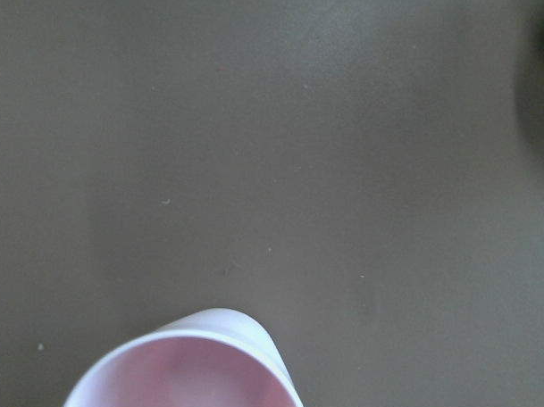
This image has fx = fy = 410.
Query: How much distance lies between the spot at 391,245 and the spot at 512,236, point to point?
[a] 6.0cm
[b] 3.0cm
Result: a
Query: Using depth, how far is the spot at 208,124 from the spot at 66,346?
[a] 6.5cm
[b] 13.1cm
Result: b
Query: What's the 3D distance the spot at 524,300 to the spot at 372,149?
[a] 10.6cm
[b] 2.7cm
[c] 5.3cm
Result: a
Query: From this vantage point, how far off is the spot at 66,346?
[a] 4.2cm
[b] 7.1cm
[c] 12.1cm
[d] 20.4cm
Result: d
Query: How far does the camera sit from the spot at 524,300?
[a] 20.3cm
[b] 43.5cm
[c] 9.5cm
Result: a
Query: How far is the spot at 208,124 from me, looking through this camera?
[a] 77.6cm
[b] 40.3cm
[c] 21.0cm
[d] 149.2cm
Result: c
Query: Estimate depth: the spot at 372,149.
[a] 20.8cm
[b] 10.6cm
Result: a
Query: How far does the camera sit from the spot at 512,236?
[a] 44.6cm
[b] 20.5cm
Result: b
